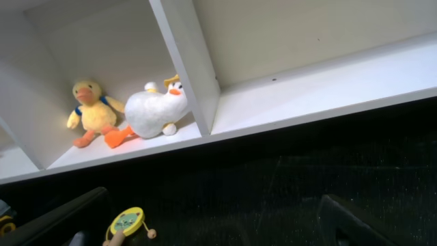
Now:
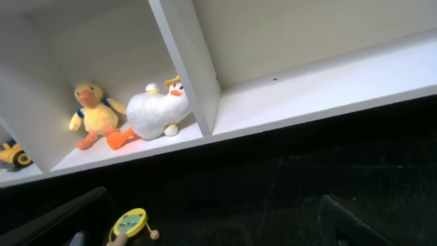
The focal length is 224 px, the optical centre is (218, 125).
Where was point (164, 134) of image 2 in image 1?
[162, 133]
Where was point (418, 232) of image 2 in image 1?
[415, 233]
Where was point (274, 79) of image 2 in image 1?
[274, 80]
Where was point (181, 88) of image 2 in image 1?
[180, 87]
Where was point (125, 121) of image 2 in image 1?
[124, 119]
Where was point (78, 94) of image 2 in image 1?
[76, 92]
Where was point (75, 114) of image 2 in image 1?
[73, 112]
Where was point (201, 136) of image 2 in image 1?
[199, 135]
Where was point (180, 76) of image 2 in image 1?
[179, 75]
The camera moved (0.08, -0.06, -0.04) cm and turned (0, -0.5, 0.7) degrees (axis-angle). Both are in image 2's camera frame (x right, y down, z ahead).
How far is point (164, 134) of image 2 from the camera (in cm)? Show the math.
Match in image 1: (162, 133)
Lens distortion: small
With the camera's turn undone = (162, 133) rotated by (0, 0.5, -0.7) degrees = (164, 134)
Disparity in x = 164 - 164 = 0 px, too small to triangulate
Depth by eye ≈ 39.4 cm
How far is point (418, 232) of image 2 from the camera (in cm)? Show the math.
Match in image 1: (415, 233)
Lens distortion: small
With the camera's turn undone = (415, 233) rotated by (0, 0.5, -0.7) degrees = (420, 231)
Disparity in x = 420 - 418 = 2 px, too small to triangulate
Depth by eye ≈ 21.5 cm
